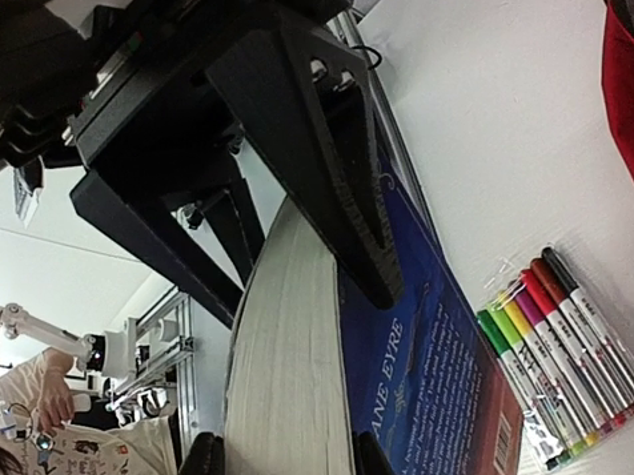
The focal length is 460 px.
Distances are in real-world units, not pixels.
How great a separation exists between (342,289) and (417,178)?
37.8cm

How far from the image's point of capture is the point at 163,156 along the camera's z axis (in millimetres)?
133

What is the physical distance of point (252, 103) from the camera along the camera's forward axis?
0.326ft

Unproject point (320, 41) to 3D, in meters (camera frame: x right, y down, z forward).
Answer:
(0.001, -0.052, 0.114)

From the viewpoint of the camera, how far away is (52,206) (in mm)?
1392

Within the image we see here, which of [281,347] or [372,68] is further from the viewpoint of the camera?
[372,68]

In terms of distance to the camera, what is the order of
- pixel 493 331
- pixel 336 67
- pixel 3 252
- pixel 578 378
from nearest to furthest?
pixel 336 67
pixel 578 378
pixel 493 331
pixel 3 252

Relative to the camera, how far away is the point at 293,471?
0.072 m

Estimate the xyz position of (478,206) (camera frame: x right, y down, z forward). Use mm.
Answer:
(147, -27, 399)

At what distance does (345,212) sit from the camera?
0.350ft

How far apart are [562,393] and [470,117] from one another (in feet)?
0.881

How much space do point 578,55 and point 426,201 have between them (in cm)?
20.6

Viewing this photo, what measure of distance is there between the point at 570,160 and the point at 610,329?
0.458ft

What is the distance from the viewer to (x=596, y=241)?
0.997 feet

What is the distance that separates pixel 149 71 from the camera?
0.103 metres

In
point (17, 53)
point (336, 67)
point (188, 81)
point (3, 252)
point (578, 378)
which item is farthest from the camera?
point (3, 252)

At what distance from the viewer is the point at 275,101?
0.098 metres

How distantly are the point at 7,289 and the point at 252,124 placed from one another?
2257 millimetres

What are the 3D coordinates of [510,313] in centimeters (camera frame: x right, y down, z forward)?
(15.4, 6.1, 34.2)

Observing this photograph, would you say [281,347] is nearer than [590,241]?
Yes

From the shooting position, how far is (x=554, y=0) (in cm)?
36.0

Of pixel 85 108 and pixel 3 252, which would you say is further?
pixel 3 252

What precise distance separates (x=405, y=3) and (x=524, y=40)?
0.682ft
